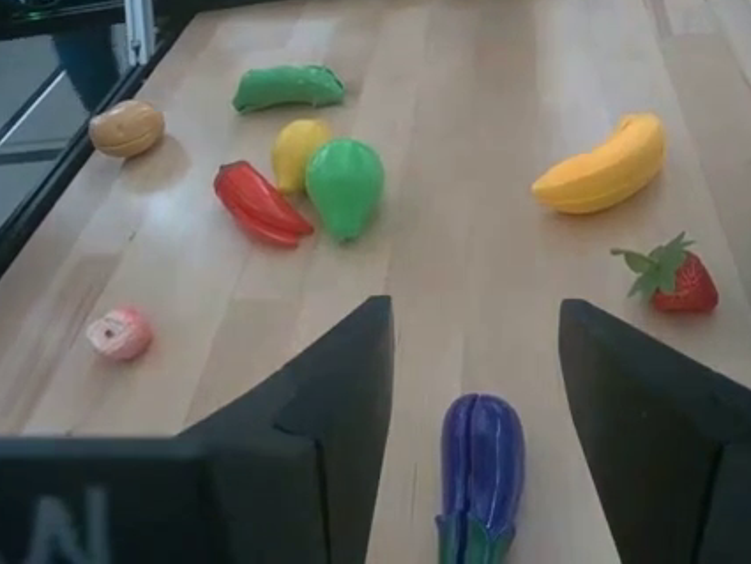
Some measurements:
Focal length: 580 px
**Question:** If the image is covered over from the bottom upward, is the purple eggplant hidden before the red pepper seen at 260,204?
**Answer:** yes

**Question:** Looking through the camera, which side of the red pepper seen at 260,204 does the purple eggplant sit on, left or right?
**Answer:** right

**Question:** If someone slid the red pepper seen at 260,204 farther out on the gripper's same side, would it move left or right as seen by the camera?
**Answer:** left

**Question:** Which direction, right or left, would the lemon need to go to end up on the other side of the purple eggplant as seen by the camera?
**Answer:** right

